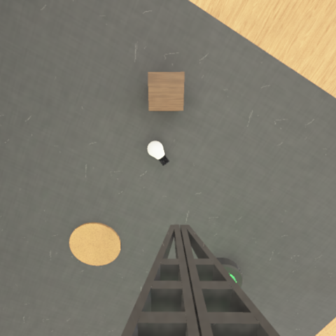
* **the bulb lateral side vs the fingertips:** left
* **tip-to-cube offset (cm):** left 0.3, up 7.8 and forward 16.8
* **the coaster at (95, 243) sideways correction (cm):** left 13.5
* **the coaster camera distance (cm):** 34.3
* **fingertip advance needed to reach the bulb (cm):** 18.7
